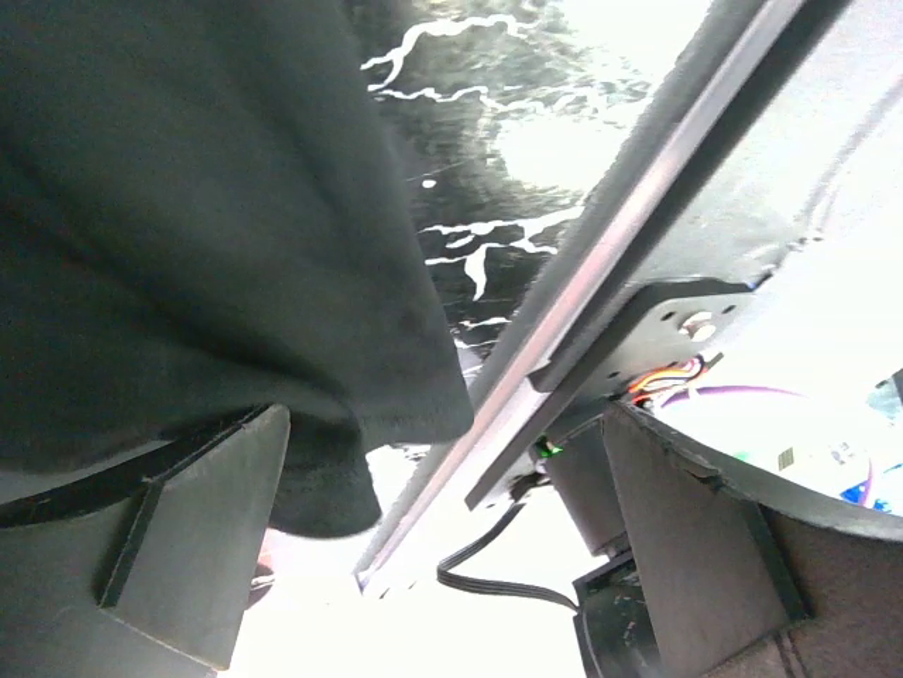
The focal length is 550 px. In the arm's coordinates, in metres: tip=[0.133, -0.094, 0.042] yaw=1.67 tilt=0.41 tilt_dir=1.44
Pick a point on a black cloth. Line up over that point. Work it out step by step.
Black cloth: at (184, 240)
Spot straight below the gripper: (417, 352)
Error right in the image ≈ -0.045 m
Error up in the image ≈ 0.055 m
Image right, in the arm's axes = (cos(yaw), sin(yaw)) = (cos(1.67), sin(1.67)) = (-0.099, 0.995)
Image up, in the arm's axes = (-sin(yaw), cos(yaw)) = (-0.995, -0.099)
Move = error right * image right + error up * image up = -0.045 * (-0.099, 0.995) + 0.055 * (-0.995, -0.099) = (-0.050, -0.050) m
New position = tip + move = (0.133, -0.094) + (-0.050, -0.050) = (0.083, -0.144) m
Length of the move = sqrt((-0.050)^2 + (-0.050)^2) = 0.071 m
Lined up to begin with (within 0.02 m)? 0.071 >= 0.02, so no
